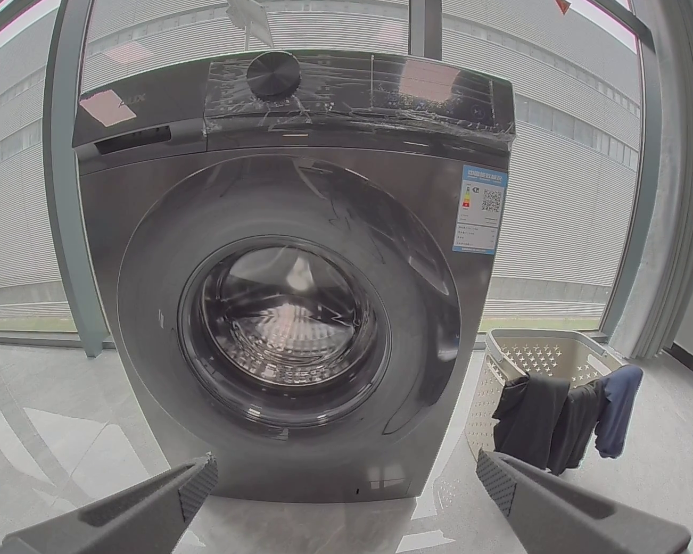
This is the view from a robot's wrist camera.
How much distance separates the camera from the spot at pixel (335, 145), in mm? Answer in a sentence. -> In camera coordinates, the spot at pixel (335, 145) has a depth of 301 mm.
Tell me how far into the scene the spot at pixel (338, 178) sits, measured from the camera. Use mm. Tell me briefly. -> The depth of the spot at pixel (338, 178) is 282 mm.
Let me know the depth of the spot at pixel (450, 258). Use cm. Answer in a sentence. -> The camera sees the spot at pixel (450, 258) at a depth of 35 cm.
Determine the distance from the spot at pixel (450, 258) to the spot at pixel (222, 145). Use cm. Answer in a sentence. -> The direct distance between the spot at pixel (450, 258) and the spot at pixel (222, 145) works out to 31 cm.
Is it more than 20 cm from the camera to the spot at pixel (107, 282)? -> yes
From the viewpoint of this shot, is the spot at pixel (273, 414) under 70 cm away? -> yes
